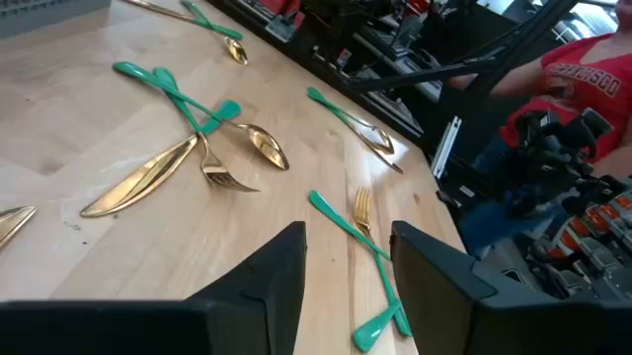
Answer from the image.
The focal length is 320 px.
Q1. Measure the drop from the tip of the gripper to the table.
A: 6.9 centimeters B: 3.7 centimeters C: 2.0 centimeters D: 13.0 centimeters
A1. D: 13.0 centimeters

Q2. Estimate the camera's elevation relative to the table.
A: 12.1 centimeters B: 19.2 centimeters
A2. B: 19.2 centimeters

